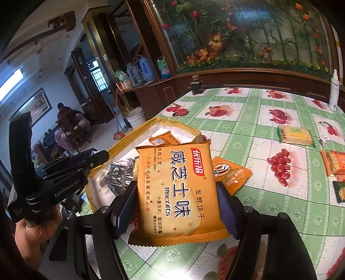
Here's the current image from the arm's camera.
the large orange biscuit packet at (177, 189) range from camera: 100 mm
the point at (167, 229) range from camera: 83 mm
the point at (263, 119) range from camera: 316 mm
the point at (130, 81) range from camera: 1675 mm
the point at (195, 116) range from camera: 439 mm
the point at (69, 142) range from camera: 2372 mm
